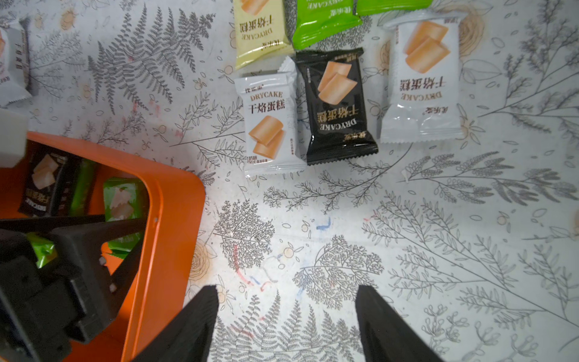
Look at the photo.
Query: To line the hand up with the box at (175, 194), how far left or right, and how far up or down? No need to be exact.
Result: 9 cm left and 1 cm up.
Query: Forward distance along the gripper's pointing direction, fingertips to the box at (175, 194)? No need to be exact.
Result: 8 cm forward.
